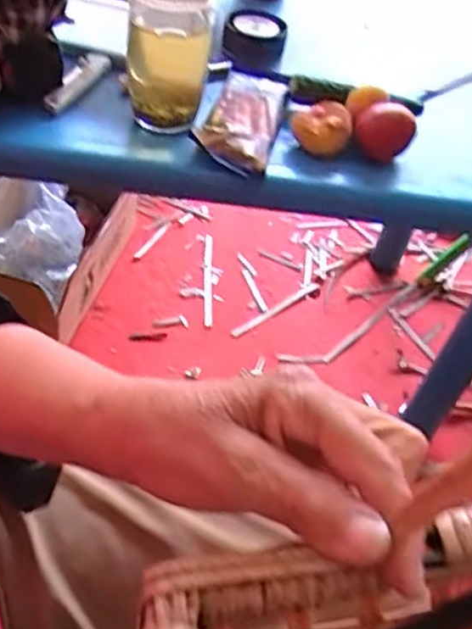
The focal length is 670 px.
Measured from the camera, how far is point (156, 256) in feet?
3.888

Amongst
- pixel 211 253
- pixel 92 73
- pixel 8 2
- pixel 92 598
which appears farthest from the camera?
pixel 211 253

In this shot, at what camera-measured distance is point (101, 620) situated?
360 millimetres

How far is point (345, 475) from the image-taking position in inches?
9.50

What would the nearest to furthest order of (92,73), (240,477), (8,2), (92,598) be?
1. (240,477)
2. (92,598)
3. (8,2)
4. (92,73)

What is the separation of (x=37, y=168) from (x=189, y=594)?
1.578 ft

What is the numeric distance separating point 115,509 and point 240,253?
87.4cm

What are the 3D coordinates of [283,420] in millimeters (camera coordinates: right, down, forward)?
(18, 40, 250)

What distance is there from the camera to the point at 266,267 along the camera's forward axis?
1212 mm

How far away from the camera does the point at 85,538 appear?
14.78 inches

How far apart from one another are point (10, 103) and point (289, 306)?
0.670m

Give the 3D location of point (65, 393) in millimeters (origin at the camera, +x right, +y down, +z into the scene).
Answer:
(-74, 35, 287)

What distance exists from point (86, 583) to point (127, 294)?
32.44 inches

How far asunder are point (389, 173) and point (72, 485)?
1.350 ft

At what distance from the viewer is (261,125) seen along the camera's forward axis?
24.59 inches

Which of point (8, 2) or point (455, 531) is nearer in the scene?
point (455, 531)

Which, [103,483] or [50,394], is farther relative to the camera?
[103,483]

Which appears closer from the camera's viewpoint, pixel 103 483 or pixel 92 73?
pixel 103 483

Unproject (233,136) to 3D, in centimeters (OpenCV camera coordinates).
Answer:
(-0.2, -16.0, 60.8)

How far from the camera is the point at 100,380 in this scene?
11.41 inches

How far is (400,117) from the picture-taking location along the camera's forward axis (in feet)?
2.068

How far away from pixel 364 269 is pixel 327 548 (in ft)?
3.352

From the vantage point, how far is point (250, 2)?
825 millimetres
